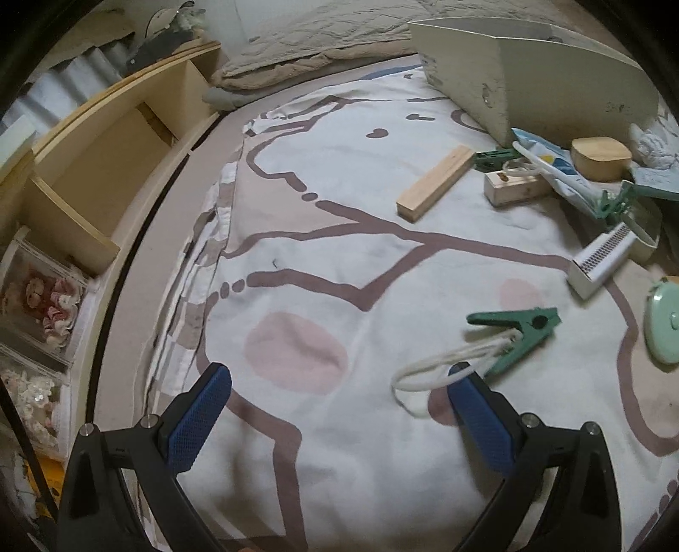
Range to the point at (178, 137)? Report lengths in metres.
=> Around 0.744 m
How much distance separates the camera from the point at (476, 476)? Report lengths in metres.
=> Around 0.078 m
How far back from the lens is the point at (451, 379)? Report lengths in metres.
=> Around 0.098 m
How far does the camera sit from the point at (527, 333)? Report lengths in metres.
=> Around 0.096 m
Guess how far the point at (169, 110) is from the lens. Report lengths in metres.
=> Around 0.635 m
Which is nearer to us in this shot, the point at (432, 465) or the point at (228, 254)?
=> The point at (432, 465)
